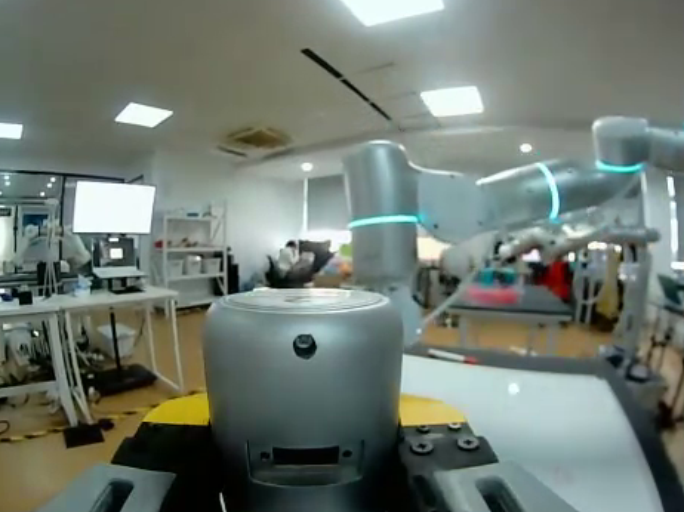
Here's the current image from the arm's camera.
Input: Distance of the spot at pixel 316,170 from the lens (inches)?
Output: approx. 222.5 in
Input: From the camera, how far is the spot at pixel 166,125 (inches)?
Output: approx. 132.4 in
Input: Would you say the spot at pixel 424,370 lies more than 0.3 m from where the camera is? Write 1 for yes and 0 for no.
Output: 1
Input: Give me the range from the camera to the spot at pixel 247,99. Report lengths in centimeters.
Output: approx. 300.2 cm
